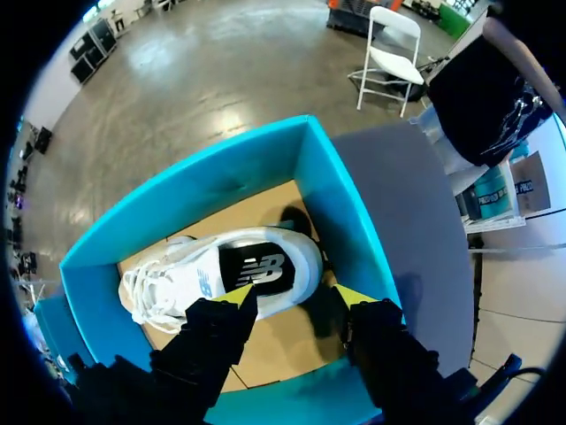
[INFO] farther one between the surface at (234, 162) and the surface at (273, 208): surface at (273, 208)
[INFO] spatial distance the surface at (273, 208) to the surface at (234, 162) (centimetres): 11.6
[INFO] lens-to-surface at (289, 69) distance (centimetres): 120.9
